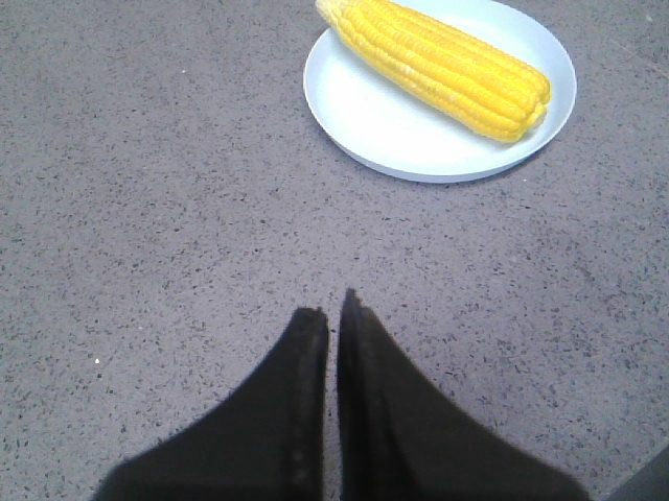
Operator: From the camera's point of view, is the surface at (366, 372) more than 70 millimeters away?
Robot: Yes
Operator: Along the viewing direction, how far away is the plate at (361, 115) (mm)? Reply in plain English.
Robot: Around 357 millimeters.
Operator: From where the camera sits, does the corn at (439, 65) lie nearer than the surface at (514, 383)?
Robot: No
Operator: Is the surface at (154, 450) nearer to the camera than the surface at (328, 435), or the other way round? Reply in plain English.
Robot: It looks like the surface at (154, 450) is nearer.
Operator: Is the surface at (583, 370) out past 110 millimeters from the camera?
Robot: Yes
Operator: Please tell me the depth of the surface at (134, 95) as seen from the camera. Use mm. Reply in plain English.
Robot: Looks like 388 millimeters.
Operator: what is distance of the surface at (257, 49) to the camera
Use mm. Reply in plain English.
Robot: Around 410 millimeters.
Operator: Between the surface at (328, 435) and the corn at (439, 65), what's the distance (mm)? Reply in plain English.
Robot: Around 227 millimeters.
